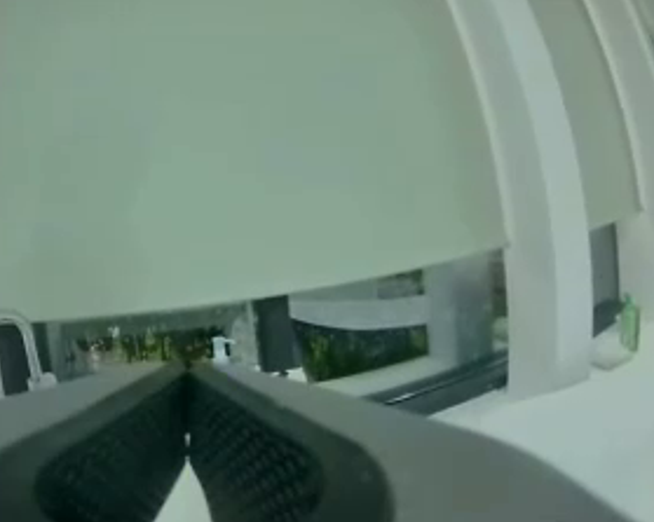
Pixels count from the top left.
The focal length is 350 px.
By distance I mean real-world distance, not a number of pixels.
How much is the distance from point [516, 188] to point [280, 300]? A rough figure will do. ~80 cm
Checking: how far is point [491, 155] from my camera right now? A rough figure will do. ~113 cm
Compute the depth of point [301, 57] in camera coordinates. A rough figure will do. ~88 cm
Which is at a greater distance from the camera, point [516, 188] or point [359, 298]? point [359, 298]
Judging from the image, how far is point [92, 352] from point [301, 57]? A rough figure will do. ~127 cm
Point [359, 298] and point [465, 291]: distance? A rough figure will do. ~44 cm
